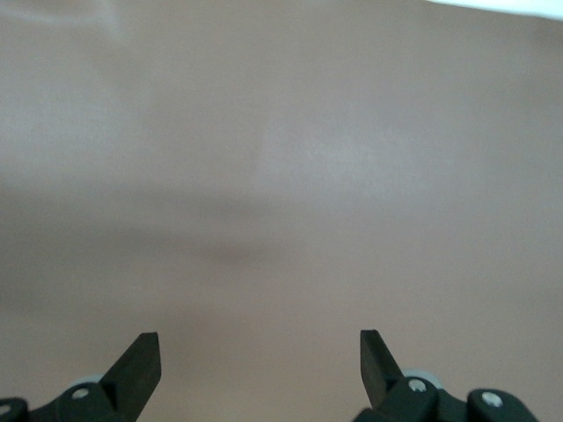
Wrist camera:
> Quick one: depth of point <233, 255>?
~0.626 m.
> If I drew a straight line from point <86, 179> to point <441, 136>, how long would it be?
~0.642 m.
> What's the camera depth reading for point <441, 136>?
~0.585 m.
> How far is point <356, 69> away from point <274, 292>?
~0.420 m.
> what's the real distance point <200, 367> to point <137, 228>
~0.292 m.
